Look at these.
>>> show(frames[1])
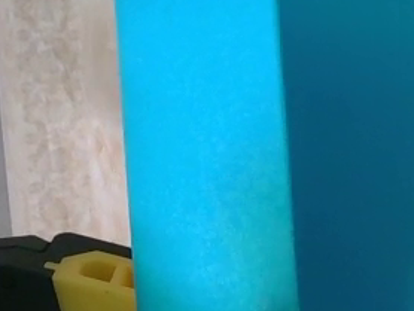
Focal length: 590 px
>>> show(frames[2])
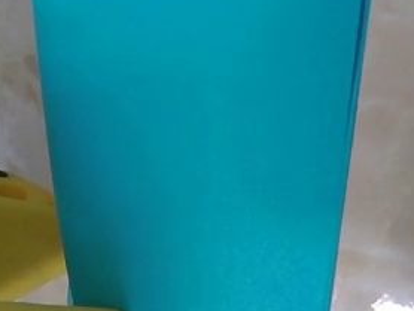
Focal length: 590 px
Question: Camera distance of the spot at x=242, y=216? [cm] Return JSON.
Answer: {"result_cm": 12.3}

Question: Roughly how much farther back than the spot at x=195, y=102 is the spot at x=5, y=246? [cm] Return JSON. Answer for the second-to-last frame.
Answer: {"result_cm": 8.7}

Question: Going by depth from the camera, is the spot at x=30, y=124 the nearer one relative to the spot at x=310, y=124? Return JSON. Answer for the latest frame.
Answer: {"result": false}

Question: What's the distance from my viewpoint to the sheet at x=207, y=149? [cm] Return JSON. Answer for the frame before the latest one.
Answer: {"result_cm": 9.5}

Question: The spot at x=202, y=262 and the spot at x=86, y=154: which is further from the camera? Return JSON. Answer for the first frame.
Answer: {"result": "spot at x=86, y=154"}

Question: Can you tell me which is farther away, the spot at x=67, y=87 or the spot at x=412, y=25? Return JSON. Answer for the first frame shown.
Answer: {"result": "spot at x=67, y=87"}

